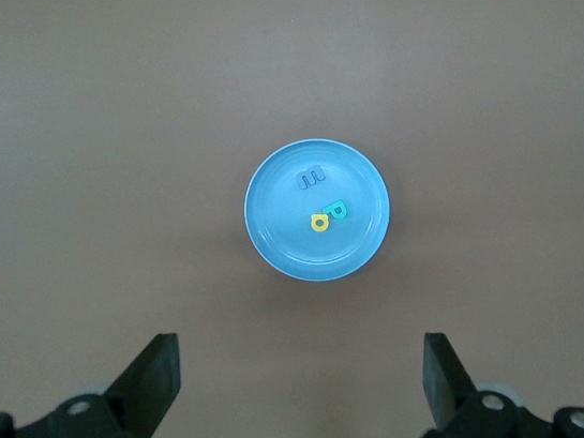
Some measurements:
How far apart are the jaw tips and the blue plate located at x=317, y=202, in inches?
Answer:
16.6 inches.
